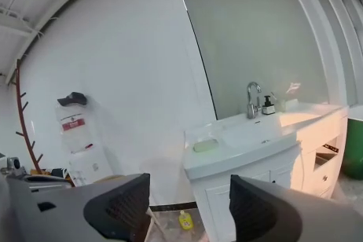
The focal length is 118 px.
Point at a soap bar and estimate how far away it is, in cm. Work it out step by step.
Pixel: (205, 145)
Opposite edges: (193, 148), (218, 142)
Apparent size = sqrt((218 - 193)**2 + (148 - 142)**2) = 26 px
Actual size ~ 13.4 cm
Depth = focal length * actual size / apparent size = 118 * 13.4 / 26 = 60.8 cm
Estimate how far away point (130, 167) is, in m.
0.98
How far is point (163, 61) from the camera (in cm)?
85.6
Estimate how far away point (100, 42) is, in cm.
85.3
